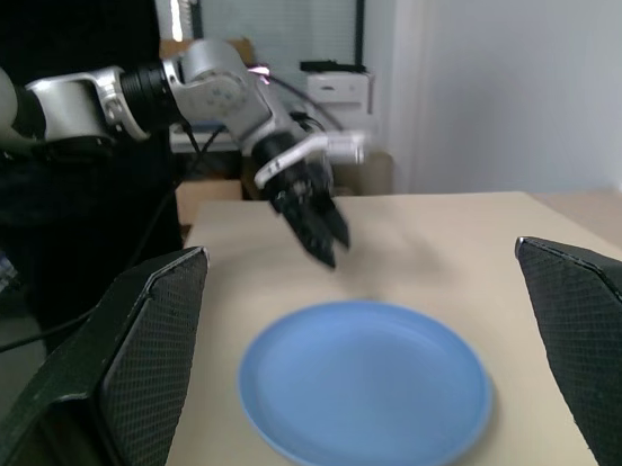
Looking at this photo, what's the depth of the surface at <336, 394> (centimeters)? 33.0
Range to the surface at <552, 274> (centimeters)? 8.5
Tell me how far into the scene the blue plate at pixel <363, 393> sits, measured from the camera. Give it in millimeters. 332
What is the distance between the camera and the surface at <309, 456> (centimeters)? 27.2
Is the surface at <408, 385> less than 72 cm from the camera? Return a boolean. True
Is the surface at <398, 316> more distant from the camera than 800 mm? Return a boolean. False
